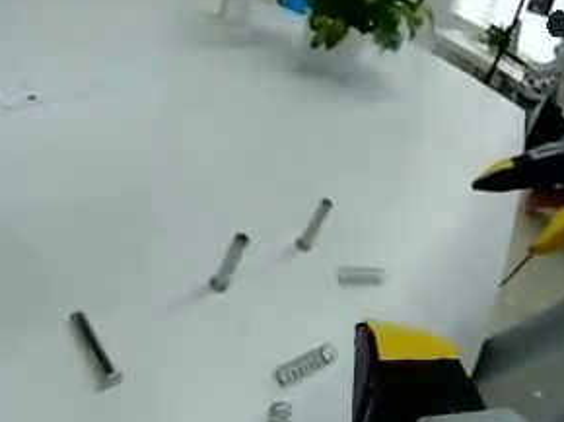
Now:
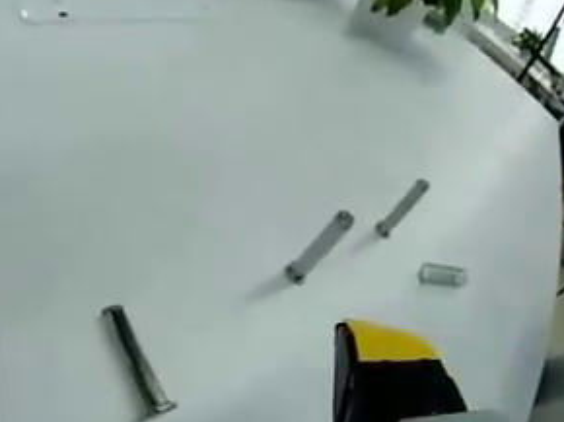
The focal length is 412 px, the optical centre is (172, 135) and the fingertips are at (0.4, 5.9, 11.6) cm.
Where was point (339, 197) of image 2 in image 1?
[264, 220]
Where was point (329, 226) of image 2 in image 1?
[233, 245]
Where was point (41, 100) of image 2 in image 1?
[19, 170]
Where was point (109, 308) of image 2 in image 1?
[75, 313]
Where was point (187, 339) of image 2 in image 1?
[138, 331]
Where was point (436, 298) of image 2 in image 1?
[358, 296]
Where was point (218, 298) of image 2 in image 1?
[158, 303]
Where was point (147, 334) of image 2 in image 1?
[103, 330]
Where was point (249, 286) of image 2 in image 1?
[186, 291]
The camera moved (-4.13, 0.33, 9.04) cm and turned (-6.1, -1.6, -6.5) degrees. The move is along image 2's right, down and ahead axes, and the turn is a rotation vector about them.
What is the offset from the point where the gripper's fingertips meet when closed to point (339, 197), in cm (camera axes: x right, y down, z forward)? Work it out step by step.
In image 1: (264, 220)
Lens distortion: too large to triangulate
Depth ~ 31.8 cm
Right of the camera ~ 13.8 cm
Down from the camera ~ 5.1 cm
Offset = (right, down, depth) - fingertips = (13.8, 5.1, 31.8) - (0.4, 5.9, 11.6) = (13.4, -0.8, 20.2) cm
Between the fingers? no
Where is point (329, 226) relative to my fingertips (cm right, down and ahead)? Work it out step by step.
In image 1: (233, 245)
Lens distortion: too large to triangulate
Depth ~ 21.2 cm
Right of the camera ~ 8.7 cm
Down from the camera ~ 5.0 cm
Offset = (right, down, depth) - fingertips = (8.7, 5.0, 21.2) - (0.4, 5.9, 11.6) = (8.3, -0.9, 9.6) cm
Between the fingers? no
